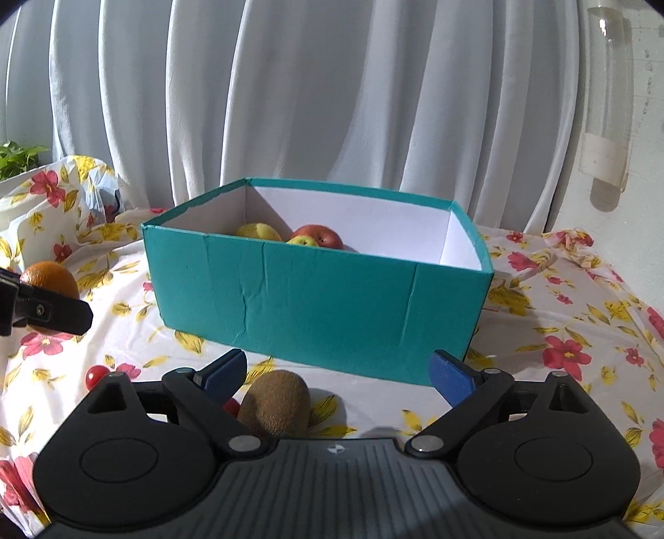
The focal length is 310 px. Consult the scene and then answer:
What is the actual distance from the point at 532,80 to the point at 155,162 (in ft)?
2.638

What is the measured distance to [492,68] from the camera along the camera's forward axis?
16.91 inches

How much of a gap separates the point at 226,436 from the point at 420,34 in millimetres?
627

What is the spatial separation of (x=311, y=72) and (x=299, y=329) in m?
0.454

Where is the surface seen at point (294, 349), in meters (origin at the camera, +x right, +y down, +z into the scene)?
(-0.034, 0.058, 0.249)

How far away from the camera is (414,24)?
40.7 cm

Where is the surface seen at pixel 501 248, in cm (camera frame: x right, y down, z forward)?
(31.1, -5.8, 52.3)

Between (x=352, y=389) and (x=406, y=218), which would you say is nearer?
(x=352, y=389)

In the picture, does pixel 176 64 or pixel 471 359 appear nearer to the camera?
pixel 471 359

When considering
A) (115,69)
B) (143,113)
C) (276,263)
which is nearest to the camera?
(276,263)

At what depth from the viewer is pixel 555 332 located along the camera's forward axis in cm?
30.4

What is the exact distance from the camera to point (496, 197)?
0.577 meters

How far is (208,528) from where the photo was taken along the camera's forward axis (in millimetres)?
32

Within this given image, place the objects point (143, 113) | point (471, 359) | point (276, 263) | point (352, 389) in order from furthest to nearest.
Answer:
1. point (143, 113)
2. point (471, 359)
3. point (352, 389)
4. point (276, 263)

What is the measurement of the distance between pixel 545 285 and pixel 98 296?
651 millimetres

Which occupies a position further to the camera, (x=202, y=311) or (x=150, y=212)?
(x=150, y=212)

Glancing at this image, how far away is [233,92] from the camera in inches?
17.05

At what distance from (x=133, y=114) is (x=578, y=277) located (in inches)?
36.07

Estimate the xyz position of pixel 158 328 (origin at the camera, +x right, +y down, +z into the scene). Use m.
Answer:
(-0.181, 0.051, 0.276)

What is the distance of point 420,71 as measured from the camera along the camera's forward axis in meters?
0.458

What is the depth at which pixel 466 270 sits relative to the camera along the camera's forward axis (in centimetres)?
18.9

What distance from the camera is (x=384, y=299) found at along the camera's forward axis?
0.209 metres

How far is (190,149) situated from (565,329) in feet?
2.151
